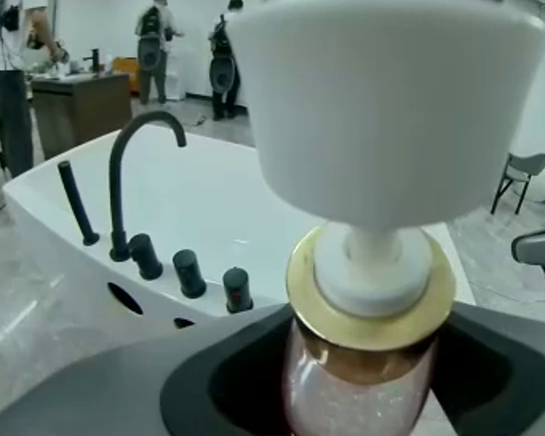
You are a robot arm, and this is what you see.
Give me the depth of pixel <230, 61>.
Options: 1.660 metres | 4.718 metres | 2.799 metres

2.799 metres

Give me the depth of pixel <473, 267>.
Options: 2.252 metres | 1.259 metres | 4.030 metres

1.259 metres

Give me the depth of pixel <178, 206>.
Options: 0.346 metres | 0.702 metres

0.702 metres

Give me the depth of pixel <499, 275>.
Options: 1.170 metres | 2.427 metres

1.170 metres

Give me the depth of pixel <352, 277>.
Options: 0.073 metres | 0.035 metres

0.073 metres

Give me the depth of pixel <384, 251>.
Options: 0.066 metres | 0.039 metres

0.066 metres

